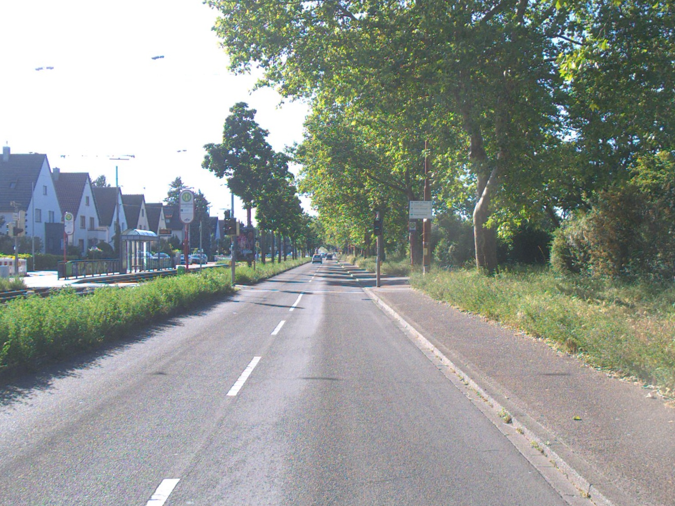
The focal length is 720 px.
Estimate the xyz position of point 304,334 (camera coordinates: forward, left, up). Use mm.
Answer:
(13681, 631, -1469)

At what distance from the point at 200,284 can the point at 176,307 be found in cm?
336

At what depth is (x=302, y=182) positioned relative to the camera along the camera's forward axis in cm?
6273

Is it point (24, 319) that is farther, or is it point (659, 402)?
point (24, 319)

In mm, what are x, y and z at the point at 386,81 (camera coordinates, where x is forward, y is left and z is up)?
(16903, -1154, 3824)

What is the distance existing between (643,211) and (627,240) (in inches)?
43.9

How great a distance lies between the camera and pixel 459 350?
10.9 metres

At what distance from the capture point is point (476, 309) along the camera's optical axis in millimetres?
17297

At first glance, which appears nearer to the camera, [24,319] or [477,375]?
[477,375]

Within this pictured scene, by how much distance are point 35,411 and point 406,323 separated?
9825 mm

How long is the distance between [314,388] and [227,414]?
5.11ft

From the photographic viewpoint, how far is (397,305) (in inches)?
769

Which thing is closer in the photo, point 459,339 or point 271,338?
point 459,339

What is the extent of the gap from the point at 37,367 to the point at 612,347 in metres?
7.09

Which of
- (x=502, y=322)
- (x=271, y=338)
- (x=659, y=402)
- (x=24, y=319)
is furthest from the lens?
(x=502, y=322)

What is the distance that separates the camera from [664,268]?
72.2ft

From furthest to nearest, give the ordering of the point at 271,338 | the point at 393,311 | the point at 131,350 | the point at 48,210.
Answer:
the point at 48,210 → the point at 393,311 → the point at 271,338 → the point at 131,350

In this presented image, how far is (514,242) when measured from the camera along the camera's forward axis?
44.4 meters

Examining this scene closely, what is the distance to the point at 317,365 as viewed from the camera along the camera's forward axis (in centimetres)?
993

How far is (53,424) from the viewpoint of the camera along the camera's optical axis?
6.53m

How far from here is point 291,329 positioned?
1442 centimetres

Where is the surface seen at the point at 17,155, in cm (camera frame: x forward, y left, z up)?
(7747, 3417, 989)

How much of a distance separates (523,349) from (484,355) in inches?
34.6
